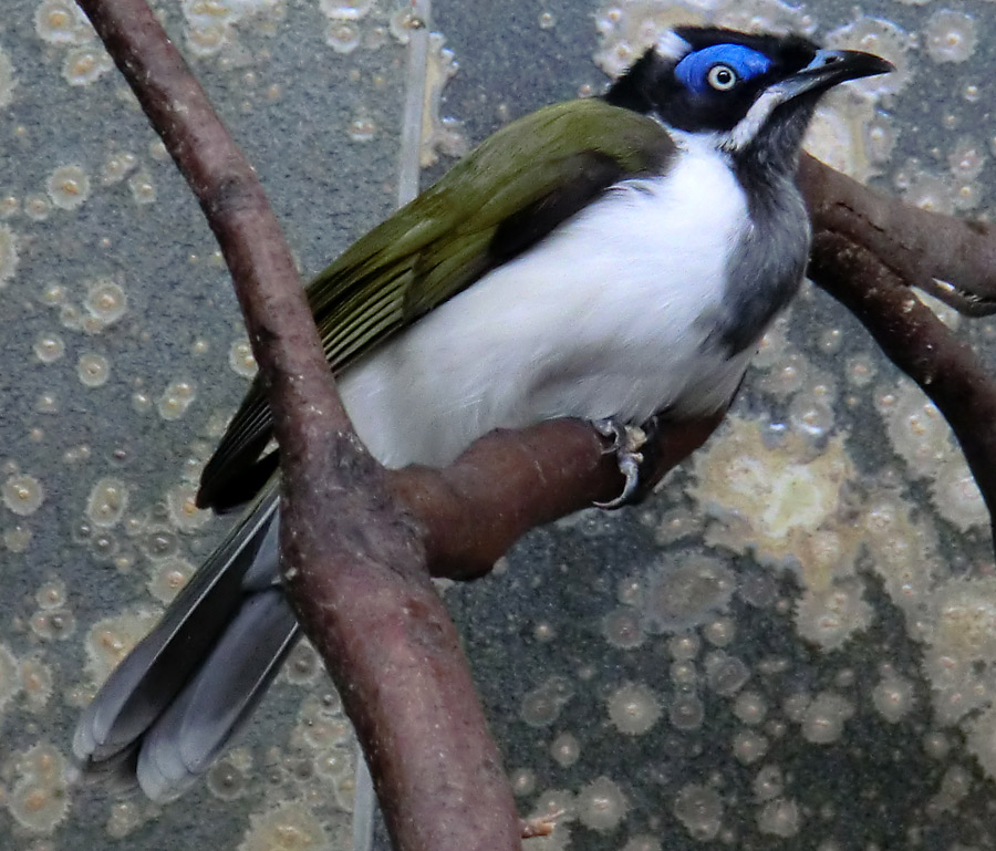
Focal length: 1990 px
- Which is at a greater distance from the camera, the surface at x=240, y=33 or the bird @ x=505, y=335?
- Of the surface at x=240, y=33 and the bird @ x=505, y=335, the one sitting further away is the surface at x=240, y=33.
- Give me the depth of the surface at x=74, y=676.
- Measured from the camera, the surface at x=74, y=676 is 23.3 inches away.
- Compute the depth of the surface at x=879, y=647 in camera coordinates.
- In camera coordinates, the surface at x=879, y=647 has a depth of 23.6 inches.
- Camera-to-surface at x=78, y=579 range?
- The surface at x=78, y=579 has a depth from the camera of 23.6 inches.
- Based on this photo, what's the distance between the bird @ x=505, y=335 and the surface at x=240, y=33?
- The actual distance between the bird @ x=505, y=335 and the surface at x=240, y=33 is close to 8.1 inches.
